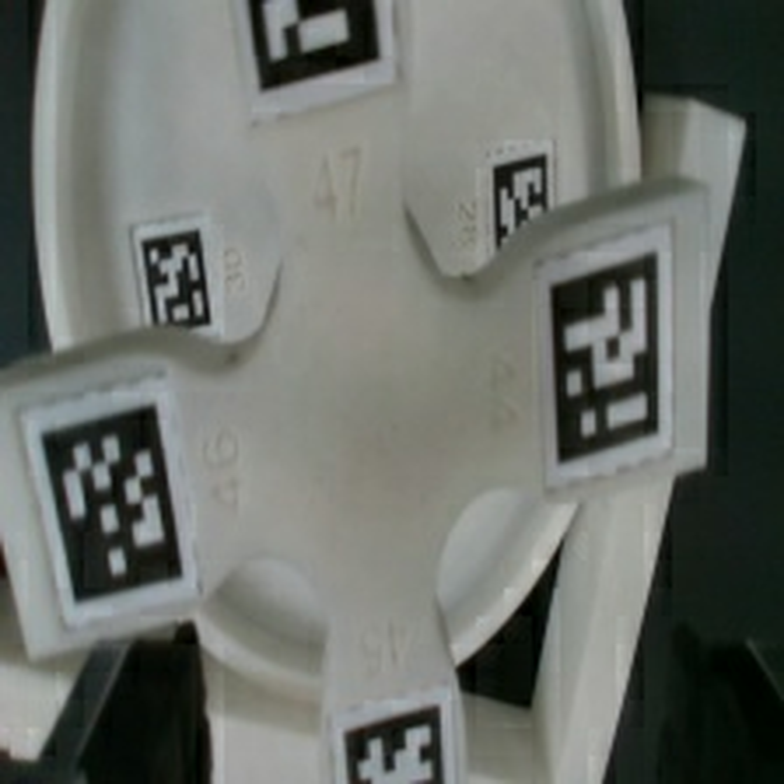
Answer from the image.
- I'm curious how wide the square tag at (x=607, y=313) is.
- About 24 mm, judging by the image.
